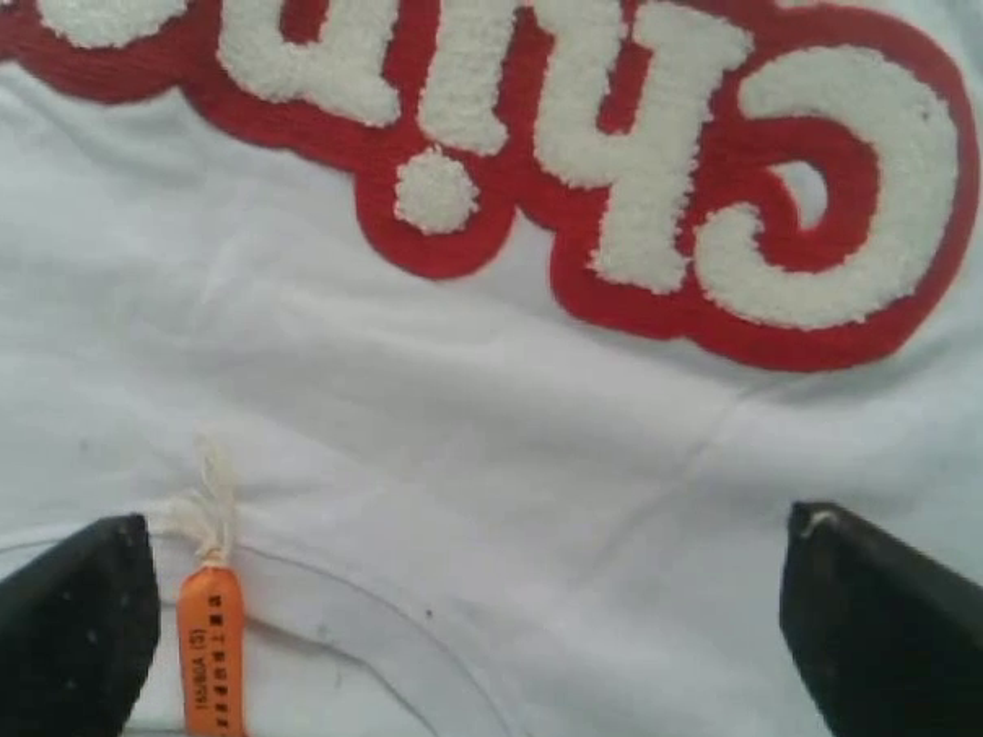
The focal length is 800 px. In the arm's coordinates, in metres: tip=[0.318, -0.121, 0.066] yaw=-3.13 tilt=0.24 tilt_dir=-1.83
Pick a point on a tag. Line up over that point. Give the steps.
Tag: pixel (214, 651)
Going straight down, the gripper lands at: (444, 445)
Gap right in the image ≈ -0.053 m
Gap up in the image ≈ -0.044 m
Image right, in the arm's axes = (cos(yaw), sin(yaw)) = (cos(-3.13), sin(-3.13)) = (-1.000, -0.012)
Image up, in the arm's axes = (-sin(yaw), cos(yaw)) = (0.012, -1.000)
Move = gap right × image right + gap up × image up = -0.053 × (-1.000, -0.012) + (-0.044) × (0.012, -1.000) = (0.052, 0.045) m
Target = tip + move = (0.318, -0.121) + (0.052, 0.045) = (0.370, -0.076) m
Length of the move = √(0.052² + 0.045²) = 0.069 m
Lined up to begin with (within 0.02 m)? 0.069 ≥ 0.02, so no
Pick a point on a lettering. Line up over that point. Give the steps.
Lettering: pixel (625, 147)
Going straight down, the gripper lands at: (444, 445)
Gap right in the image ≈ 0.043 m
Gap up in the image ≈ 0.072 m
Image right, in the arm's axes = (cos(yaw), sin(yaw)) = (cos(-3.13), sin(-3.13)) = (-1.000, -0.012)
Image up, in the arm's axes = (-sin(yaw), cos(yaw)) = (0.012, -1.000)
Move = gap right × image right + gap up × image up = 0.043 × (-1.000, -0.012) + 0.072 × (0.012, -1.000) = (-0.042, -0.073) m
Target = tip + move = (0.318, -0.121) + (-0.042, -0.073) = (0.276, -0.194) m
Length of the move = √((-0.042)² + (-0.073)²) = 0.084 m
Lined up to begin with (within 0.02 m)? 0.084 ≥ 0.02, so no
